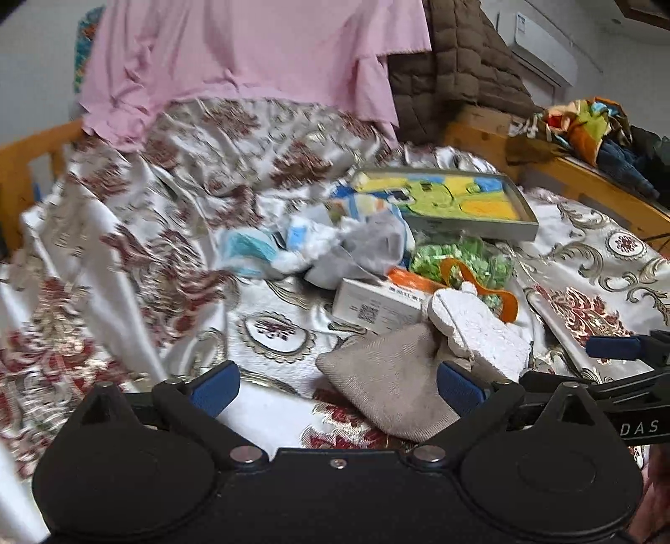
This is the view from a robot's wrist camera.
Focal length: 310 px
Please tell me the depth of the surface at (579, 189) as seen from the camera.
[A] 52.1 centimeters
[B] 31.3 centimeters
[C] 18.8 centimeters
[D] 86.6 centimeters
[A] 52.1 centimeters
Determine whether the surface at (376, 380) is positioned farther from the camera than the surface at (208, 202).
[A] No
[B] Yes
[A] No
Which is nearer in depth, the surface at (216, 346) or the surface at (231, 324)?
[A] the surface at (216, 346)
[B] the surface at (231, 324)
[A] the surface at (216, 346)
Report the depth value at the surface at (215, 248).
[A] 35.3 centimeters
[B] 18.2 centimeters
[A] 35.3 centimeters
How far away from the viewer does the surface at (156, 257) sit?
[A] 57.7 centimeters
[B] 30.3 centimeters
[B] 30.3 centimeters
